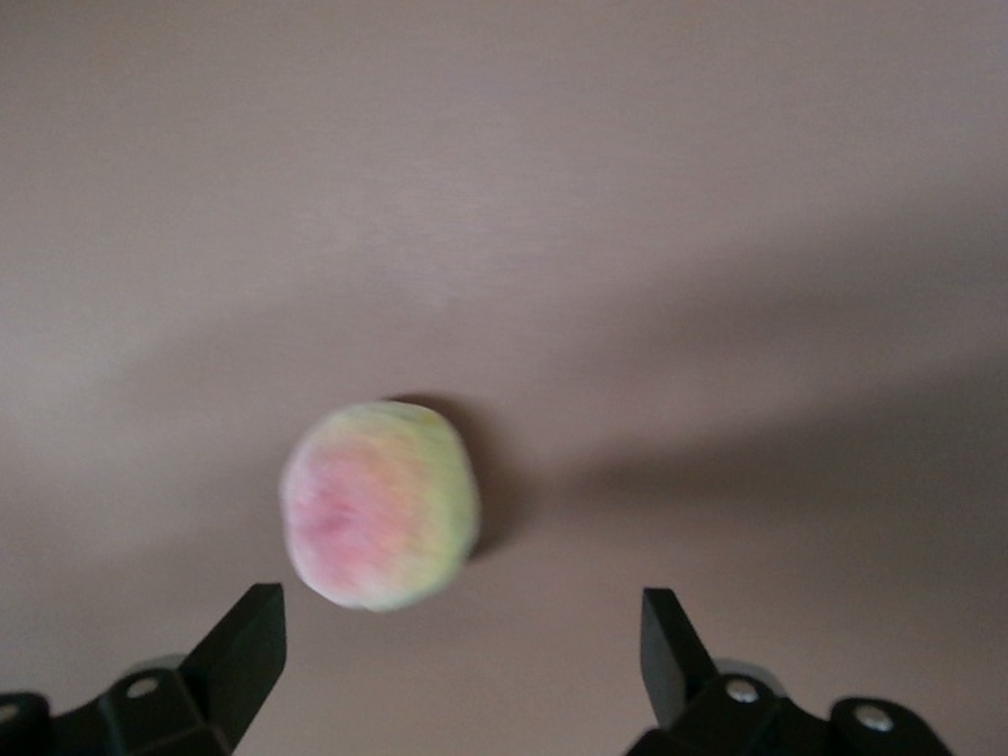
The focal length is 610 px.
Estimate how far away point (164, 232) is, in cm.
28.0
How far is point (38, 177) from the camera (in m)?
0.290
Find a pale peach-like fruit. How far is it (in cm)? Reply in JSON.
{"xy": [380, 504], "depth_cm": 21.1}
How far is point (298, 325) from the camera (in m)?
0.272
